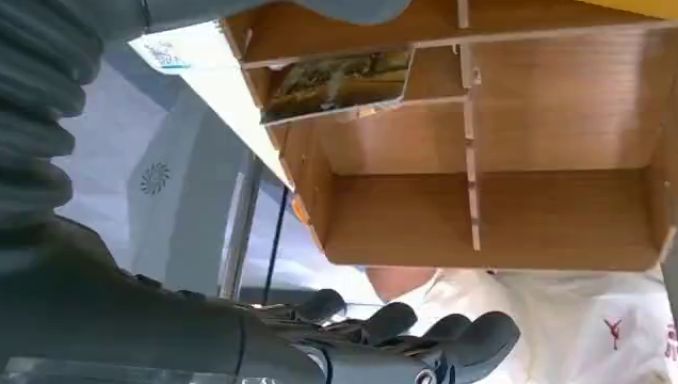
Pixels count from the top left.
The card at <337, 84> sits 0.158 metres from the camera.
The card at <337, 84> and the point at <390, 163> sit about 0.118 metres from each other.
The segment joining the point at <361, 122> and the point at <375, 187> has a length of 0.047 metres.
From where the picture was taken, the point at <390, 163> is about 0.271 metres away.
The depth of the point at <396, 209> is 0.268 metres.
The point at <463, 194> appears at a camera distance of 0.258 metres.
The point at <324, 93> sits 0.157 metres from the camera.
